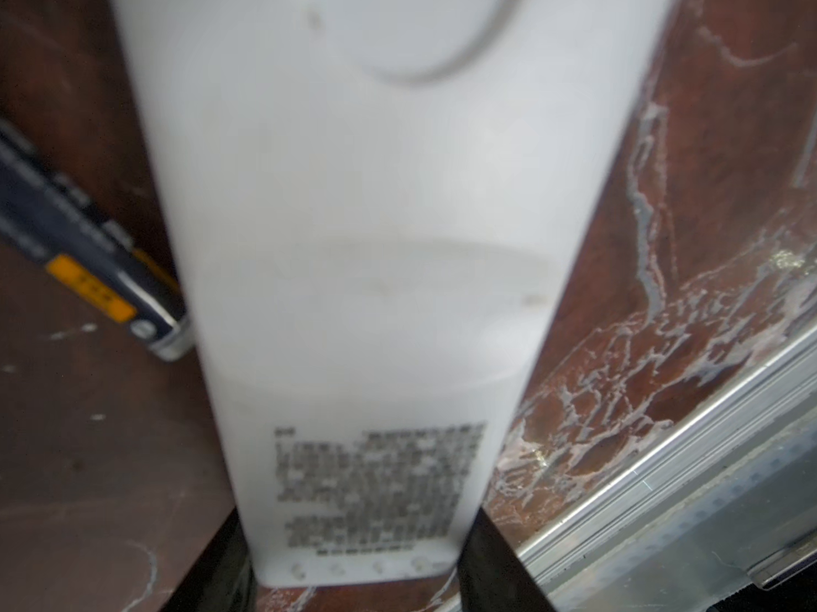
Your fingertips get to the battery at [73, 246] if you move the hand 0.033 m to the left, 0.074 m up and 0.018 m back.
